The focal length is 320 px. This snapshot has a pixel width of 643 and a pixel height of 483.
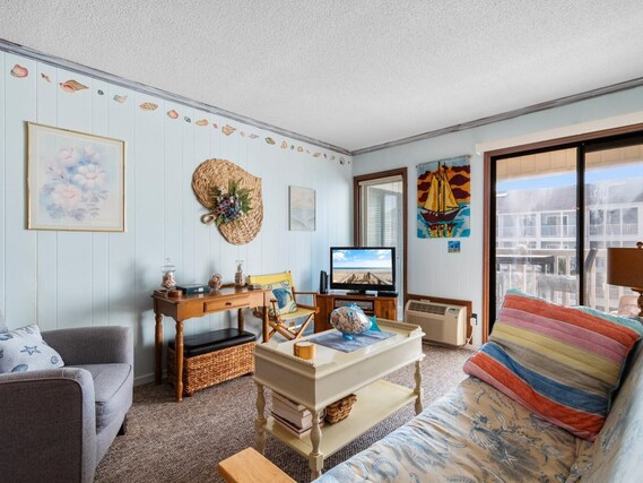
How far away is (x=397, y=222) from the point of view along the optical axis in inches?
173

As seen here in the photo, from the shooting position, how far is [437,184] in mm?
3739

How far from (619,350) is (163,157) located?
10.6 ft

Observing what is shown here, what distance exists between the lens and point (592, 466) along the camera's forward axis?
92 centimetres

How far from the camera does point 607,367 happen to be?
47.1 inches

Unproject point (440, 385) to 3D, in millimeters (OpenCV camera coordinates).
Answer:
(976, 1177, 2627)

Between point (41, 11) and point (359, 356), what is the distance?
2.63 metres

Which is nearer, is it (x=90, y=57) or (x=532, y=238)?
(x=90, y=57)

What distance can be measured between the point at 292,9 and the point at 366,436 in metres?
2.54

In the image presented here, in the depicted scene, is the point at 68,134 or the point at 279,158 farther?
the point at 279,158

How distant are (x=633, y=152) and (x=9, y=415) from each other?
170 inches

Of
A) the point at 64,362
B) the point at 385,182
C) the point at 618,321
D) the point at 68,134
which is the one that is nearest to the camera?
the point at 618,321

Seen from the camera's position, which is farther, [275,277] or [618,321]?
[275,277]

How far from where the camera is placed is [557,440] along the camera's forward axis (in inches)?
44.6

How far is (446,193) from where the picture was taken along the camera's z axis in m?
3.67

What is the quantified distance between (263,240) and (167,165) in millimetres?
1212

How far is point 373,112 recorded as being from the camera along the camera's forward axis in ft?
10.6

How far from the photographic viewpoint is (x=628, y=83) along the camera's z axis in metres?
2.56

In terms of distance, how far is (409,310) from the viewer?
3809mm

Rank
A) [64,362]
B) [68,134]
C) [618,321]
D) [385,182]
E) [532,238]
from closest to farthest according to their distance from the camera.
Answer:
1. [618,321]
2. [64,362]
3. [68,134]
4. [532,238]
5. [385,182]

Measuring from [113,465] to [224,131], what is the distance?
276 centimetres

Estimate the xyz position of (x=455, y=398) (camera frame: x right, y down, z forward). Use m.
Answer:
(0.55, 0.64, 1.31)

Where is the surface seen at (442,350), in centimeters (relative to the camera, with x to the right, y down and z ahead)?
(132, 118, 349)
